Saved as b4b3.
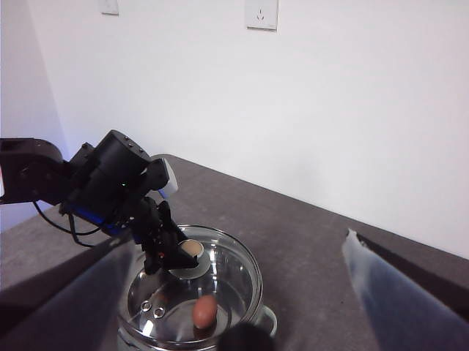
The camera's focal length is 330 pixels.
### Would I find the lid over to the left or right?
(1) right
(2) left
2

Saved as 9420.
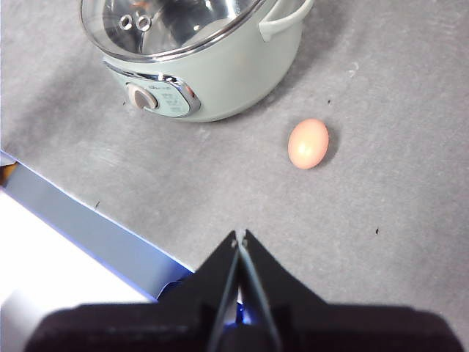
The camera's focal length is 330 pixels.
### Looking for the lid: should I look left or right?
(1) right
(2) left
2

